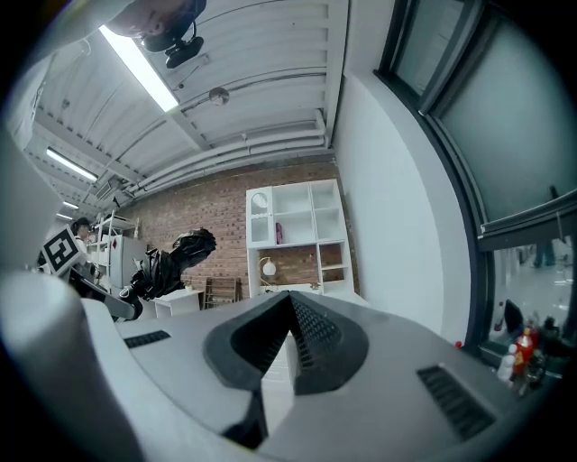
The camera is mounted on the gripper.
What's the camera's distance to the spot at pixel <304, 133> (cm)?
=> about 142.9 cm
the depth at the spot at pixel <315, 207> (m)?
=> about 1.579 m
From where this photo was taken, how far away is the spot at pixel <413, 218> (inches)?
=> about 22.2 in
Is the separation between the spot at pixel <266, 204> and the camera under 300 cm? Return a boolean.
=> true
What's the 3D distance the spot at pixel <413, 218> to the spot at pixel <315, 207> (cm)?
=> about 108.7 cm
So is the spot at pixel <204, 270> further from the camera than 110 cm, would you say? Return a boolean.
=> true
